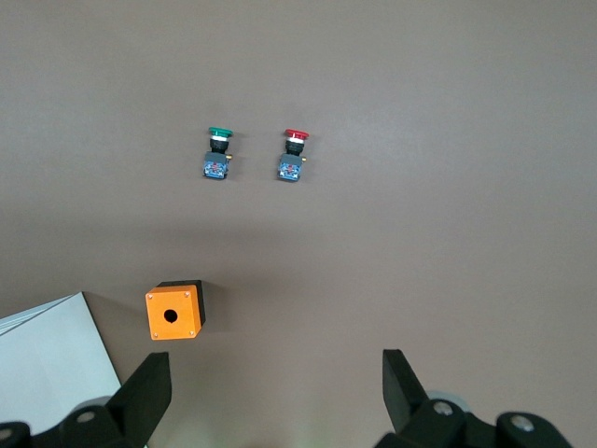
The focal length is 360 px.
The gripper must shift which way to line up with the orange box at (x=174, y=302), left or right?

Left

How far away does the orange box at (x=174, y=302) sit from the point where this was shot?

56.5 centimeters

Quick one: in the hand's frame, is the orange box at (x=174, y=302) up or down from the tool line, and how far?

Down 10.8 centimeters

